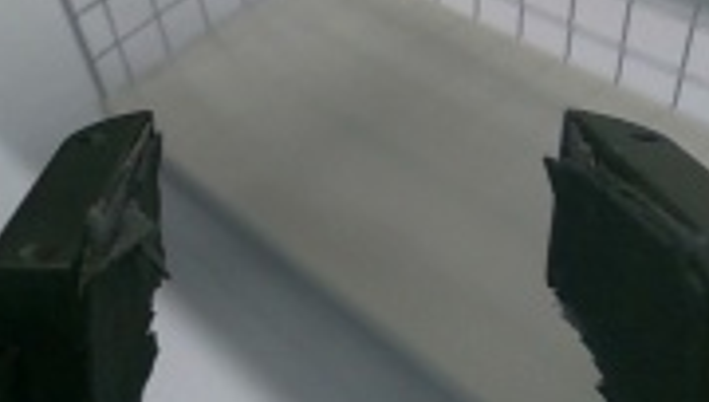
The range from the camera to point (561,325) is 0.30 m.
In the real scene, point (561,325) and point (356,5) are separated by 0.20 m, point to point.
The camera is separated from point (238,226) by 0.36 m.
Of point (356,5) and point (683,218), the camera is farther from point (356,5).
